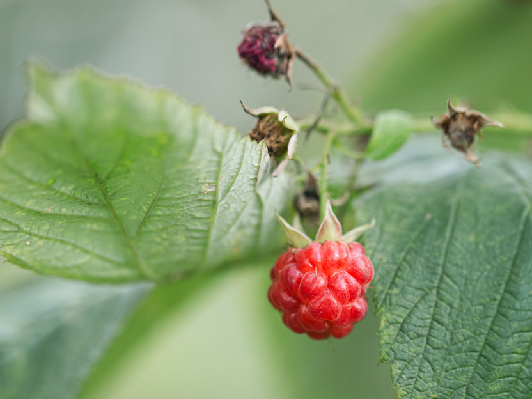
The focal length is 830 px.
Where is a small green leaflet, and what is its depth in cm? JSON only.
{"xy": [127, 184], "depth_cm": 12.4}
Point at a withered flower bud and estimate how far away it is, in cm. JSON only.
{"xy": [275, 133], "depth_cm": 13.4}
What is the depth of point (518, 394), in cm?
13.9
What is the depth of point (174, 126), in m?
0.119
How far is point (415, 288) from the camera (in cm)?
14.3
